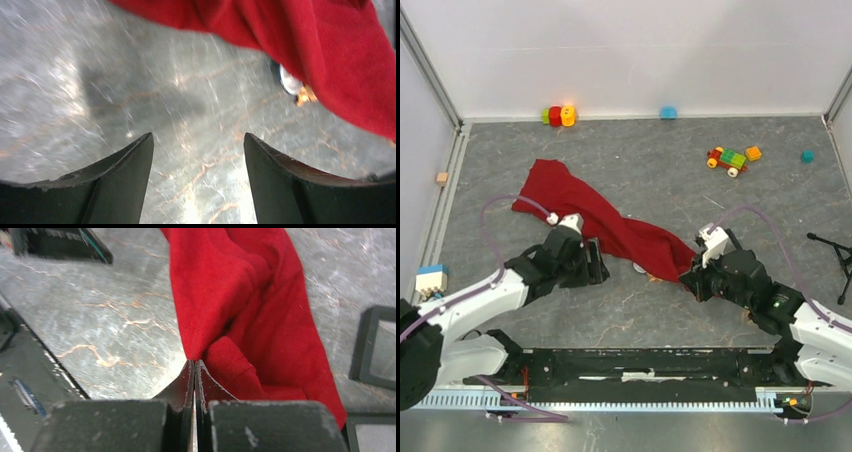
What lateral correction lines the TCP up with the small blue-and-orange brooch at column 291, row 84, in cm? right by 8.8 cm
Still short of the small blue-and-orange brooch at column 291, row 84 after the jaws advance 10 cm straight ahead? no
